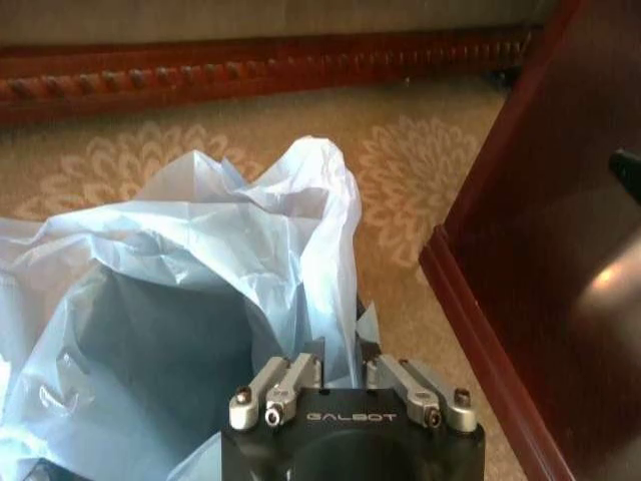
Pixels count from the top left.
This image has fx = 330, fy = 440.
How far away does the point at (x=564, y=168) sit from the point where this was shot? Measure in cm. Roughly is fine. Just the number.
39
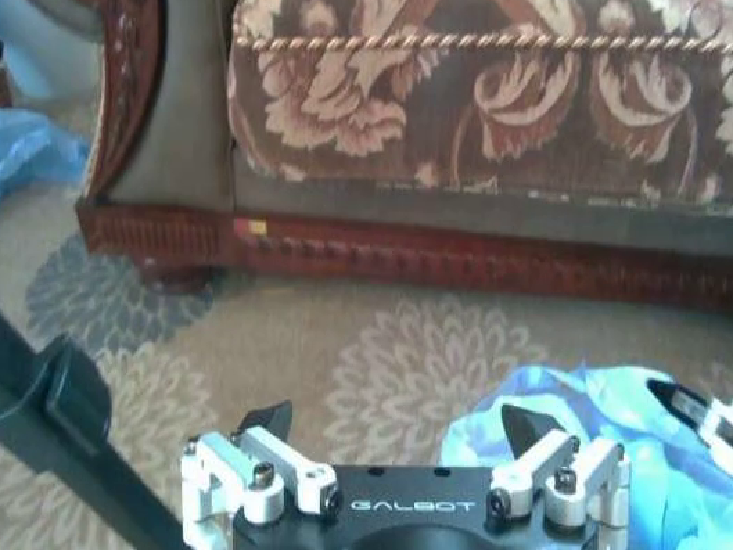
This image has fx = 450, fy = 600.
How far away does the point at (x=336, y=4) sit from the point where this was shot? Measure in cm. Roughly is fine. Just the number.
57
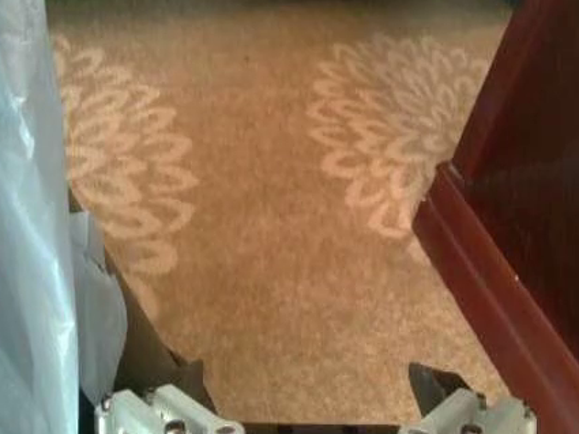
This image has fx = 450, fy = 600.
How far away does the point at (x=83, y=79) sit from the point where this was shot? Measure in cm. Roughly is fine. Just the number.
56
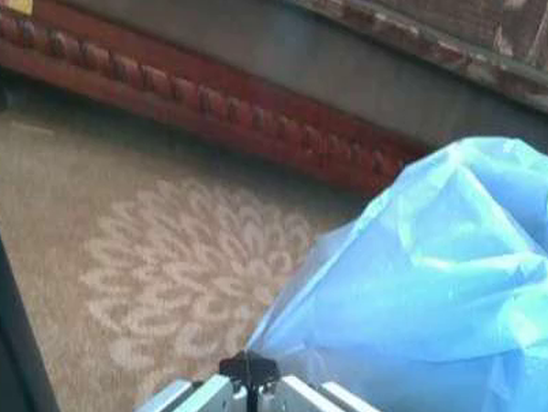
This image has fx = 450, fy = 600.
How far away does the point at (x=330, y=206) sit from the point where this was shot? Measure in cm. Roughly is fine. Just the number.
85
